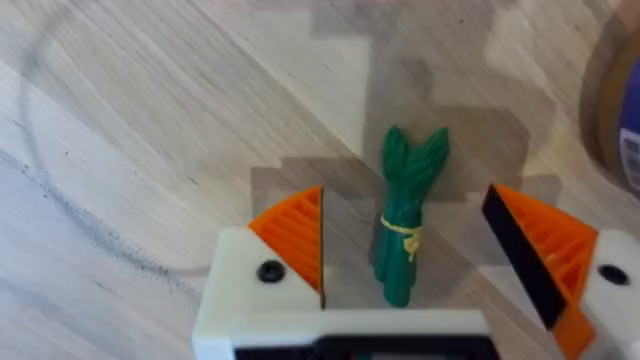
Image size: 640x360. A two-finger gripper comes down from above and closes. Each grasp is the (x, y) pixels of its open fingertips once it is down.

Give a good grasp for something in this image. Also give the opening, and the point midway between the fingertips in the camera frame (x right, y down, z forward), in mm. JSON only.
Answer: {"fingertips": [[361, 209], [436, 213]], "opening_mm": 43, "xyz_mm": [48, 16, 212]}

